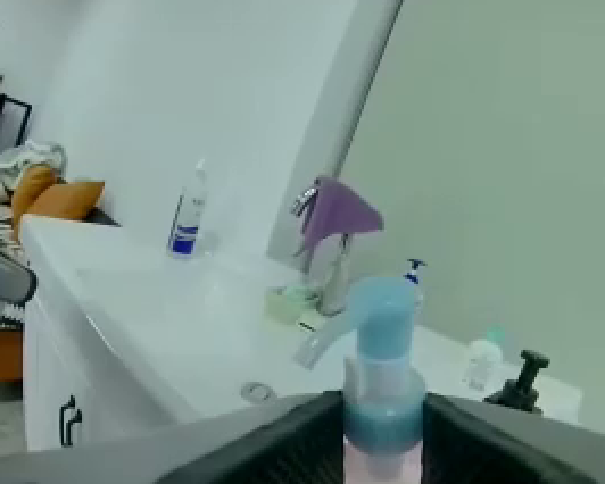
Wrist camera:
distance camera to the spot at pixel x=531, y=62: 69.1 centimetres
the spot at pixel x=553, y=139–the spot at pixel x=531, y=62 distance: 23.0 centimetres
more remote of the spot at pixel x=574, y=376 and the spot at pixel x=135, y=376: the spot at pixel x=574, y=376
